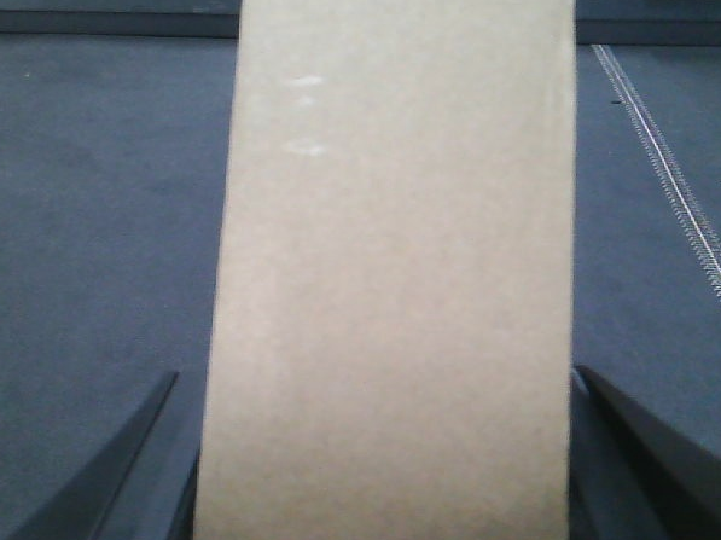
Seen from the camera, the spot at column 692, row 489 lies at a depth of 2.7 inches.
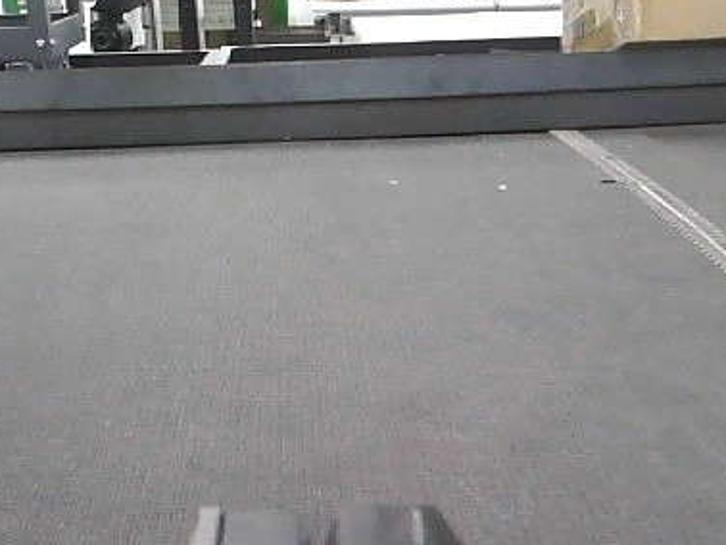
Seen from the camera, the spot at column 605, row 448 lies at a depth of 16.9 inches.
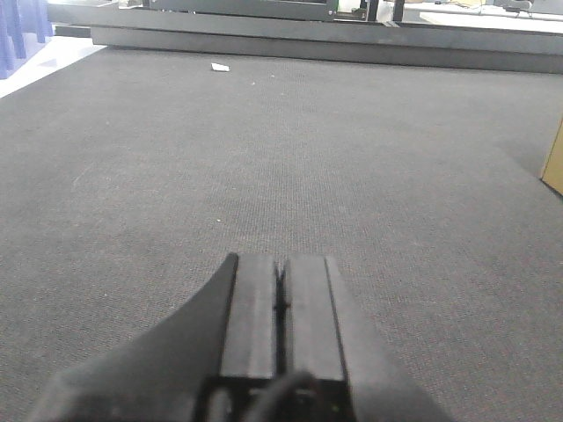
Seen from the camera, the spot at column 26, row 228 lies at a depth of 13.6 inches.
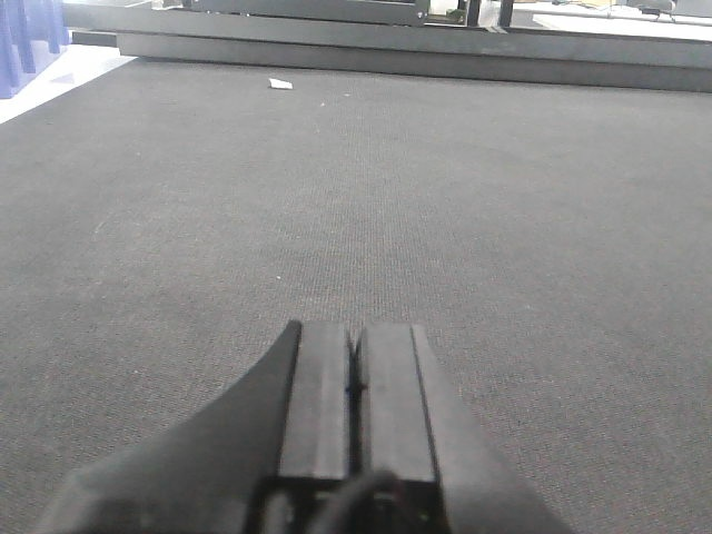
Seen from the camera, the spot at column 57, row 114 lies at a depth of 26.6 inches.
